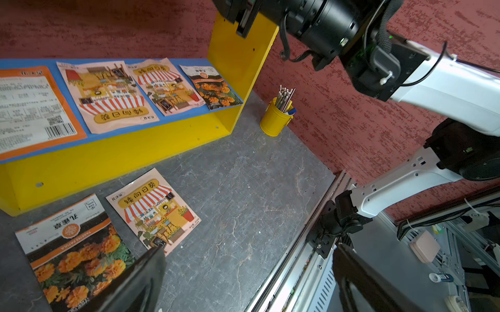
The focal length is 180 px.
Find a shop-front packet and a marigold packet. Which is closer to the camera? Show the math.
Shop-front packet: pixel (153, 210), depth ≈ 39.6 cm
Marigold packet: pixel (72, 242), depth ≈ 31.3 cm
Compare the depths: 31.3 < 39.6
Answer: marigold packet
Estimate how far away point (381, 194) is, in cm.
39.7
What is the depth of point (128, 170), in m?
0.417
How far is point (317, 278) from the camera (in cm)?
46.1
